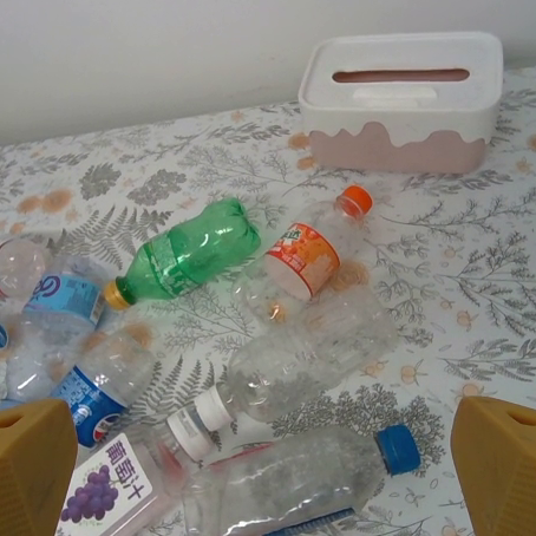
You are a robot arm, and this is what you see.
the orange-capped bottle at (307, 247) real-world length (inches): 6
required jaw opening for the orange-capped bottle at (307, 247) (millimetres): 56
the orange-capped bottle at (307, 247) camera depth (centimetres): 40
